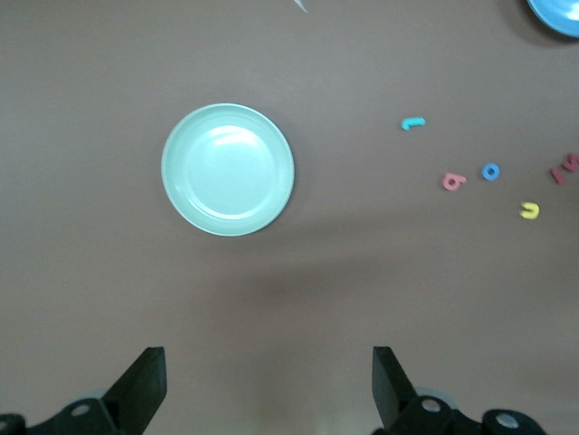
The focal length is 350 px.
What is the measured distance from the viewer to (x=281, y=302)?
593 millimetres

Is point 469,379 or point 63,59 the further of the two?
point 469,379

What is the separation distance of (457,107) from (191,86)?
0.404 m

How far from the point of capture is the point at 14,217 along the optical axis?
0.569 meters

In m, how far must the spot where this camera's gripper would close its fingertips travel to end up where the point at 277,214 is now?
0.382

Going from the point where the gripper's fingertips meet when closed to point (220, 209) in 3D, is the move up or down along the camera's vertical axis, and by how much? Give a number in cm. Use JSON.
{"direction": "up", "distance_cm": 8.1}

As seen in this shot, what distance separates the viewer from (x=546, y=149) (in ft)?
1.770

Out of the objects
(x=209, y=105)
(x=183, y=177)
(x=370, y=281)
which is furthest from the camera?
(x=370, y=281)

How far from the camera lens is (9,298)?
59.7cm

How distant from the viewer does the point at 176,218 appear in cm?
56.7

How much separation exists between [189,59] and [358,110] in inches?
10.41

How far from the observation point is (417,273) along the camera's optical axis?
22.88 inches

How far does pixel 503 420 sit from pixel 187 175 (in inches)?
20.47

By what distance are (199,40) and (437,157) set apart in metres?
0.401

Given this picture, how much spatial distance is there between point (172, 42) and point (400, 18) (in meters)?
0.336

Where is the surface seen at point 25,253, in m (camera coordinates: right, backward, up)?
(-0.446, -0.581, -0.053)

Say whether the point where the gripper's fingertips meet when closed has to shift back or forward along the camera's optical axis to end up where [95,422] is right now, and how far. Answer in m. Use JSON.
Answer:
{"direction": "back", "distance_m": 0.067}

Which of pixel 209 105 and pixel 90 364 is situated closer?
pixel 209 105

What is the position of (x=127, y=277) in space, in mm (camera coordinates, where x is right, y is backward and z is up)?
(-278, -588, -95)

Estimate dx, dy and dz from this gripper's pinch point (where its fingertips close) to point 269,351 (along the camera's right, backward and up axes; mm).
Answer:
(-30, -447, -164)

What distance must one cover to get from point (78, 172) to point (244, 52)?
323 mm

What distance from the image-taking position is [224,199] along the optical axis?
21.86 inches

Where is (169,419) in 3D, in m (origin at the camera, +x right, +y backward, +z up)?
(-0.226, -0.641, -0.364)

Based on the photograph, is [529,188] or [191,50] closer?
[191,50]

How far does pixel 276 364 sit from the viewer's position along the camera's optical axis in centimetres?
61.6

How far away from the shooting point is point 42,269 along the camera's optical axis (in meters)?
0.587

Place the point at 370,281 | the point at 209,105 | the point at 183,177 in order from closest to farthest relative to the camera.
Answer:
the point at 209,105, the point at 183,177, the point at 370,281
